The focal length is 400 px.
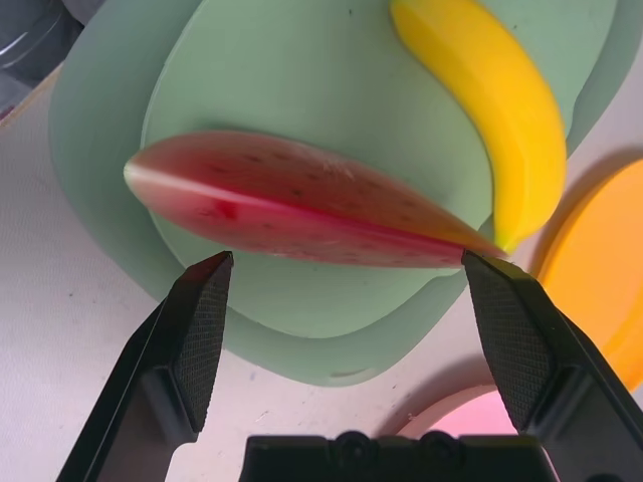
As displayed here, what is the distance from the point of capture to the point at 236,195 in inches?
4.53

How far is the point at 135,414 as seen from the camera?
0.07 meters

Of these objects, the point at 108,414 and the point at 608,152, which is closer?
the point at 108,414

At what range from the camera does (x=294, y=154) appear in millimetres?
138

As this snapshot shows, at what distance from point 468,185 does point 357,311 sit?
8.8cm

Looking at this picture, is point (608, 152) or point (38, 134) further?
point (608, 152)

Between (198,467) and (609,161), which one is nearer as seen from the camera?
(198,467)

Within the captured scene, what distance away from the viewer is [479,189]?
21.2 centimetres

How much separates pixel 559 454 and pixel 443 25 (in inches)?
6.33

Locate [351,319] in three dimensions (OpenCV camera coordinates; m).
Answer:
(0.018, 0.041, 0.203)

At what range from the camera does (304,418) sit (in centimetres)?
20.2

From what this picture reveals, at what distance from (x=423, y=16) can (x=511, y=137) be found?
7.3 cm

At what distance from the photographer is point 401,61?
17.6cm

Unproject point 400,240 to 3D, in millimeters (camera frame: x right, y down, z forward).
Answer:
(28, 0, 134)

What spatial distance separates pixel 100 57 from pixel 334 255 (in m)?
0.11

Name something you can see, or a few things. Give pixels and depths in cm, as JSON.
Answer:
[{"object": "watermelon", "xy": [302, 215], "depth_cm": 12.1}]

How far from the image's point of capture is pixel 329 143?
6.82 inches

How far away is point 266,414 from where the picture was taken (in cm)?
19.3
